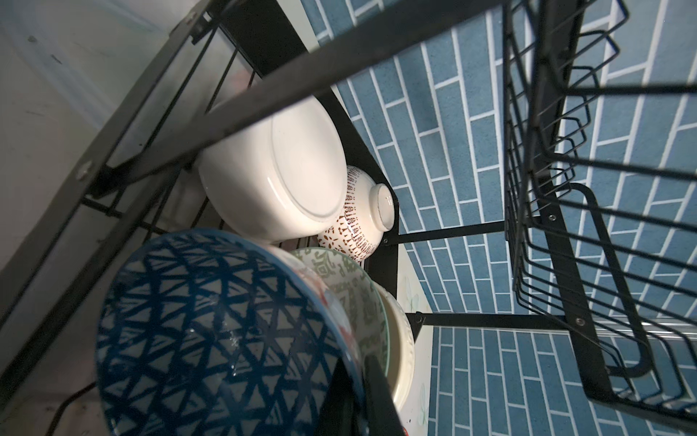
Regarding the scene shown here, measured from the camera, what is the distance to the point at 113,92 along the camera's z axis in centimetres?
14.2

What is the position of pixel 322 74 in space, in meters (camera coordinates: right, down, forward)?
(-0.006, -0.025, 0.042)

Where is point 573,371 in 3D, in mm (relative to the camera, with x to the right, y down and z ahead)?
(530, 325, 594)

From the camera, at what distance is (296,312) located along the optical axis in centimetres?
12.9

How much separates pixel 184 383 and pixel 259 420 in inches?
1.64

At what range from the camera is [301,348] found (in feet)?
0.430

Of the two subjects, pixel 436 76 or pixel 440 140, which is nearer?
pixel 436 76

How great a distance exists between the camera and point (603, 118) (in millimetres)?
347

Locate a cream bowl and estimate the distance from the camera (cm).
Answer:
(399, 340), 17.1 cm

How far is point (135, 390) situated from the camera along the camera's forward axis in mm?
109

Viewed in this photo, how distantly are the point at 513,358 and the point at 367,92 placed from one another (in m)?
0.722

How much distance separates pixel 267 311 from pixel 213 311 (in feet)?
0.091

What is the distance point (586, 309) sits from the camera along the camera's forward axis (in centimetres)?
21.1

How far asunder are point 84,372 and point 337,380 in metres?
0.133

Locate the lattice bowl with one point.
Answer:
(211,331)

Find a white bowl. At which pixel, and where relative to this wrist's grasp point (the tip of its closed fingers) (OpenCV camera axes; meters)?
[271,177], offset (-0.046, -0.077, 0.044)

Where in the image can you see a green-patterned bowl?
[347,287]

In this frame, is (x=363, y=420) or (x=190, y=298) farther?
(x=190, y=298)

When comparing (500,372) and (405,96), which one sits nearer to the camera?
(405,96)

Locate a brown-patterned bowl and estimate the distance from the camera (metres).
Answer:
[362,222], 0.241 metres

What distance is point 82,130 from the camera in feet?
0.424

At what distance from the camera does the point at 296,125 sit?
16.0 centimetres
